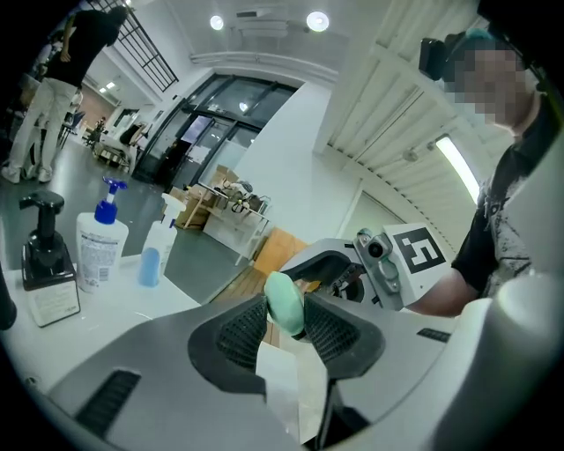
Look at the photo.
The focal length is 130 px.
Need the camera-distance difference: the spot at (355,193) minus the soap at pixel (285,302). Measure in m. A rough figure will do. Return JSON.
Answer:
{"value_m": 2.2}
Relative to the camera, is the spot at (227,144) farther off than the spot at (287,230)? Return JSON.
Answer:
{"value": true}
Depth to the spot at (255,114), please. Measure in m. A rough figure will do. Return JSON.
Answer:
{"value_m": 2.7}
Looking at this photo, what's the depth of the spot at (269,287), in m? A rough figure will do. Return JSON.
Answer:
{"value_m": 0.1}
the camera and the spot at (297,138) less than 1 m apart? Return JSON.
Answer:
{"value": false}
